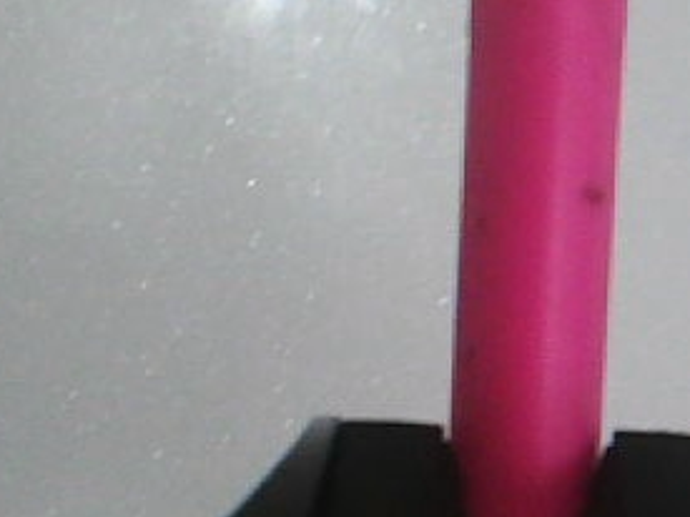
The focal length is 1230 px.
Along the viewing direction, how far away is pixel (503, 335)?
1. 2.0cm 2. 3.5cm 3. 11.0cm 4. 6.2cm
3

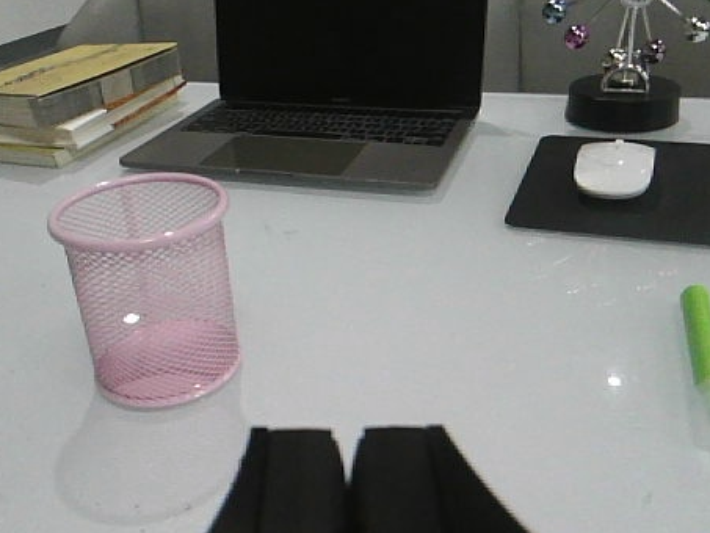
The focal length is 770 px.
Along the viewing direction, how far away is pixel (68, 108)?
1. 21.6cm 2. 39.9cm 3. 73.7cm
3

